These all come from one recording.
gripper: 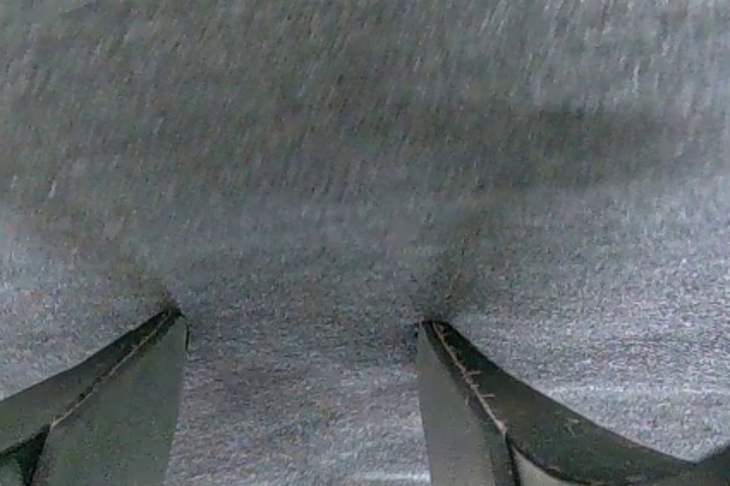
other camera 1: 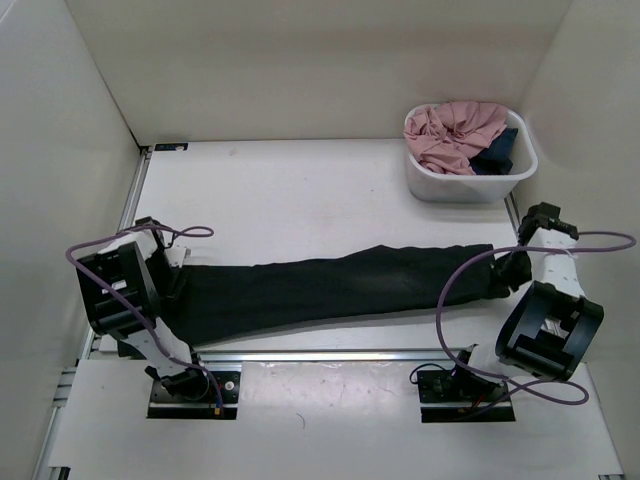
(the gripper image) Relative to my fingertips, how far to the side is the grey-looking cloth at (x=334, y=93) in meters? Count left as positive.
-0.007
